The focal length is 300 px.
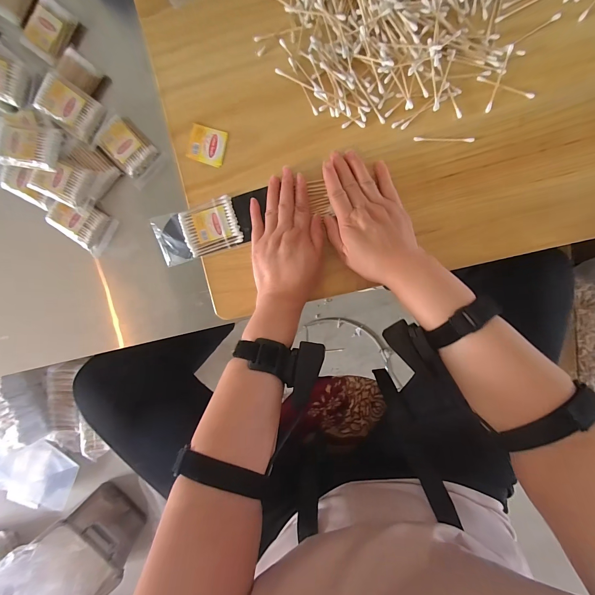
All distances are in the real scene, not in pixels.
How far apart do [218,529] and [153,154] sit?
0.464 metres

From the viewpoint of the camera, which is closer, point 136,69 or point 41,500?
point 136,69

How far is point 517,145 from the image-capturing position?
368mm

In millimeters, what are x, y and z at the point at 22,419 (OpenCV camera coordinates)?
(-741, 329, 804)

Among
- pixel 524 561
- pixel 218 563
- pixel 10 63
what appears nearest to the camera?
pixel 218 563

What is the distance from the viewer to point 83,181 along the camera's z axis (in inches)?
16.53

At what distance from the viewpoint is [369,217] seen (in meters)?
0.352

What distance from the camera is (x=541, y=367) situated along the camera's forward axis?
277 millimetres

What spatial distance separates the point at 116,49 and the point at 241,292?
0.411 meters

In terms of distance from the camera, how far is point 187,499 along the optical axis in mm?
252

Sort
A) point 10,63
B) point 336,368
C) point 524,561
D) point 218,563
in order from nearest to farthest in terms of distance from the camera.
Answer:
point 218,563, point 524,561, point 10,63, point 336,368

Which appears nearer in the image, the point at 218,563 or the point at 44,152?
the point at 218,563

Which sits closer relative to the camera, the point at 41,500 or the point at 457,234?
the point at 457,234

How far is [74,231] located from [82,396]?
9.94 inches

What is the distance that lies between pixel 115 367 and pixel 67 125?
1.216 feet

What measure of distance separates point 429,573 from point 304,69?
51.9 centimetres

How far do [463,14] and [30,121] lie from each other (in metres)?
0.578

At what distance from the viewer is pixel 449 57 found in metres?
0.353

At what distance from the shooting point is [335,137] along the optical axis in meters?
0.376

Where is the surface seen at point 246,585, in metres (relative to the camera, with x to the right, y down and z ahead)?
(-0.039, 0.221, 0.229)

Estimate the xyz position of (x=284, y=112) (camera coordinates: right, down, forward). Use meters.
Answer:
(-0.017, -0.233, 0.376)

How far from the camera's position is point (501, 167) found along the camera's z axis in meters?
0.372

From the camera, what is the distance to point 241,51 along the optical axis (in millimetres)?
367
